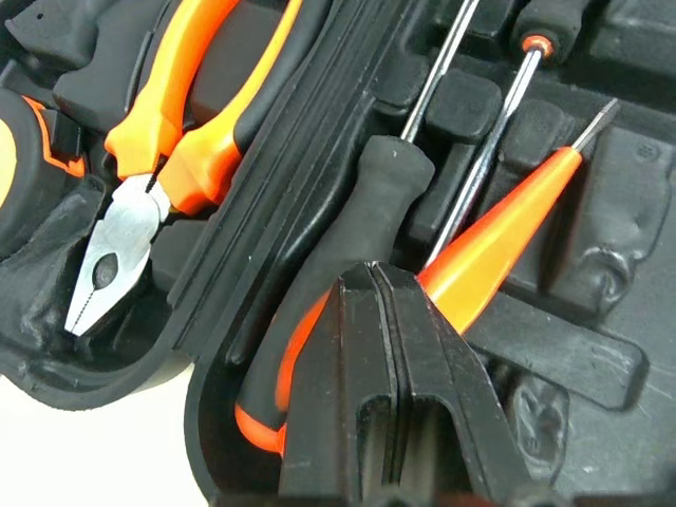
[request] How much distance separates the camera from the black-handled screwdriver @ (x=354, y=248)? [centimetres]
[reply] 10.8
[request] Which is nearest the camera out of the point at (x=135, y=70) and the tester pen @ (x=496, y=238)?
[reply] tester pen @ (x=496, y=238)
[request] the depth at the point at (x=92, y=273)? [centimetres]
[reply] 12.0
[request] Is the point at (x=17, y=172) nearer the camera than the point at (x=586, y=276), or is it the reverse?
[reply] point at (x=586, y=276)
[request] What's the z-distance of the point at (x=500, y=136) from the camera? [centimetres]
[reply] 11.6
